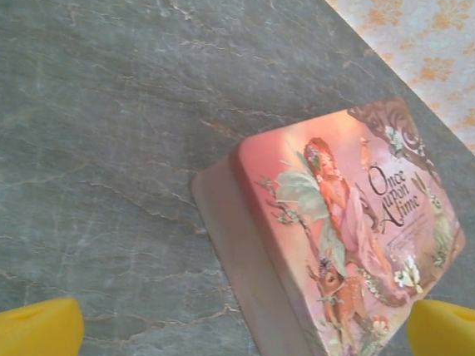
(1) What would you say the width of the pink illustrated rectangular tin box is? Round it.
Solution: That'd be about 18 centimeters.
